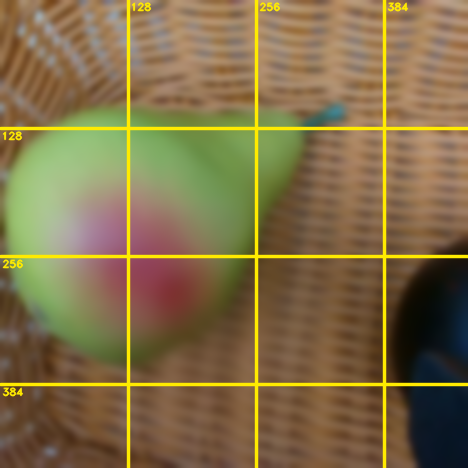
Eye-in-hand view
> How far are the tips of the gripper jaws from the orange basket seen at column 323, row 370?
Roughly 9.0 cm.
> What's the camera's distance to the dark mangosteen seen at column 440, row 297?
Roughly 15.1 cm.
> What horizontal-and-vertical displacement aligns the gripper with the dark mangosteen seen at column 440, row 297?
Right by 6.5 cm, then up by 0.3 cm.
